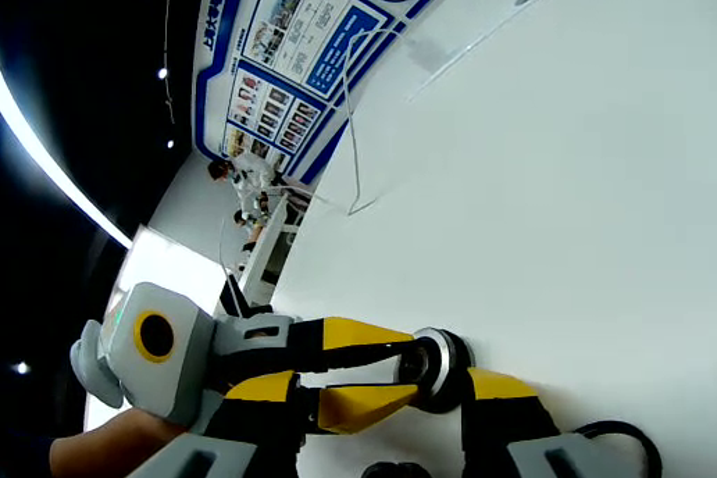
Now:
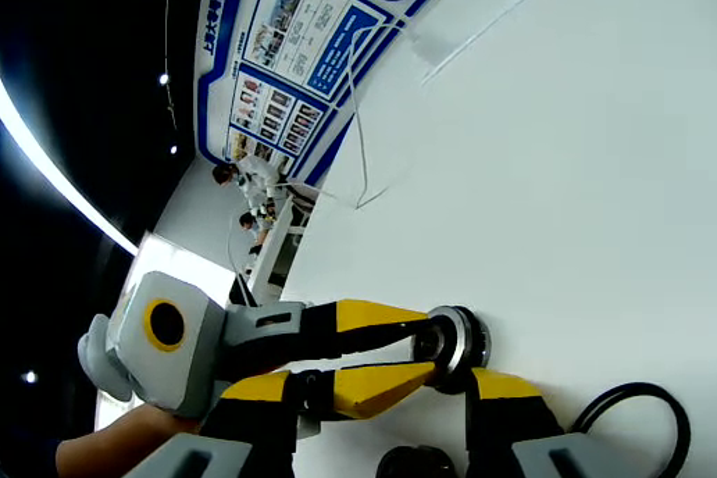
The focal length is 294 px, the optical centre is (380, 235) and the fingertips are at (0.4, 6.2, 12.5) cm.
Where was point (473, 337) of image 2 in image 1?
[458, 361]
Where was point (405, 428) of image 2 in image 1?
[386, 445]
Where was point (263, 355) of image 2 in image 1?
[251, 366]
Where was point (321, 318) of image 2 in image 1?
[308, 335]
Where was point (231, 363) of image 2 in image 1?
[220, 373]
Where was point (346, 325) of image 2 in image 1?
[332, 343]
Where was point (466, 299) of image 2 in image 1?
[451, 323]
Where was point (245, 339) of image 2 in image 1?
[233, 350]
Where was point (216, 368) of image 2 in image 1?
[205, 378]
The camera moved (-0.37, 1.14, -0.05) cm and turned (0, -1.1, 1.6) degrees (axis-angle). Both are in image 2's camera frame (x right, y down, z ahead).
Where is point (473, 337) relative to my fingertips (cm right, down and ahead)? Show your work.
Same point in image 1: (458, 361)
Lens distortion: too large to triangulate
Depth by eye ≈ 12.1 cm
Right of the camera ≈ 4.2 cm
Down from the camera ≈ 4.6 cm
Offset = (right, down, depth) − fingertips = (4.2, 4.6, 12.1) − (0.4, 6.2, 12.5) = (3.8, -1.6, -0.4) cm
Between the fingers? maybe
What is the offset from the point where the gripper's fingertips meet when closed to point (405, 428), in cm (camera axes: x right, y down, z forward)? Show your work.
Same point in image 1: (386, 445)
Lens distortion: too large to triangulate
Depth by eye ≈ 14.4 cm
Right of the camera ≈ 1.4 cm
Down from the camera ≈ 11.2 cm
Offset = (right, down, depth) − fingertips = (1.4, 11.2, 14.4) − (0.4, 6.2, 12.5) = (1.0, 5.0, 1.9) cm
Between the fingers? no
